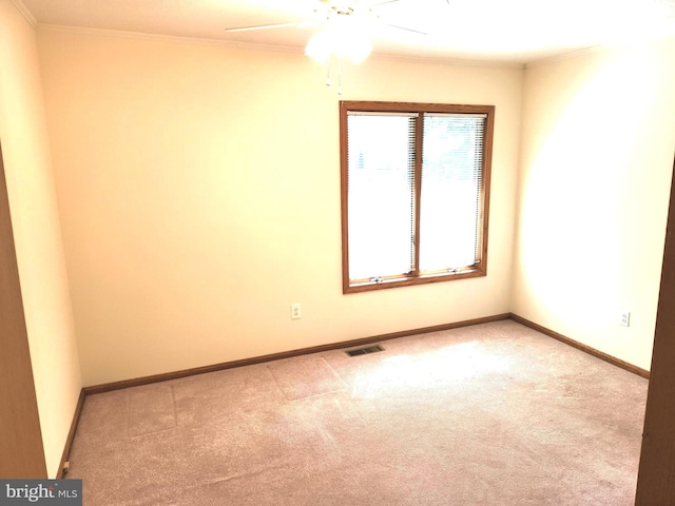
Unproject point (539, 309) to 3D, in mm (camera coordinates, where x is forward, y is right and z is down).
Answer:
(4066, 1858, 519)

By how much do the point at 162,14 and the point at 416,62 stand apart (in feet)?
6.53

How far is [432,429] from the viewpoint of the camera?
2580 millimetres

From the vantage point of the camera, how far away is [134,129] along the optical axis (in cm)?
290

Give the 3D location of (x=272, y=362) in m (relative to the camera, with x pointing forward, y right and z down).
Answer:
(3.52, -0.52, 0.87)

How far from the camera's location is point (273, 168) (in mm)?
3305

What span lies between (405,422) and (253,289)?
1488 mm

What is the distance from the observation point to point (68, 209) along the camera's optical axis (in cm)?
283

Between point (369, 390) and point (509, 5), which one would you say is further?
point (369, 390)

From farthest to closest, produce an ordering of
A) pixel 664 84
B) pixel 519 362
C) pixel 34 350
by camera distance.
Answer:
pixel 519 362 > pixel 664 84 > pixel 34 350

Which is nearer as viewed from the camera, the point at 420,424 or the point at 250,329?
the point at 420,424

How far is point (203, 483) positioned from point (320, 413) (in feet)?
2.71

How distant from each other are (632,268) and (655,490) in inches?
118

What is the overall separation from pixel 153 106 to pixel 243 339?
179cm

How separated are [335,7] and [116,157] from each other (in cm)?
178

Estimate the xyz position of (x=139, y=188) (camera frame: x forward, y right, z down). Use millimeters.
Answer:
(2975, -1331, -437)

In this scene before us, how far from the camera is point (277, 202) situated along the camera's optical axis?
132 inches

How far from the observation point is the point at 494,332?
13.3 feet

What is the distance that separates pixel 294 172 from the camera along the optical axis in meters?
3.38

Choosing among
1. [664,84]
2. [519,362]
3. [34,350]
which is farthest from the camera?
[519,362]

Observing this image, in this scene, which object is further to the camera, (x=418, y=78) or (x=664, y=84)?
(x=418, y=78)

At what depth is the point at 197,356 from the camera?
3.32m

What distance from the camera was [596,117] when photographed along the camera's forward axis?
3.37 metres
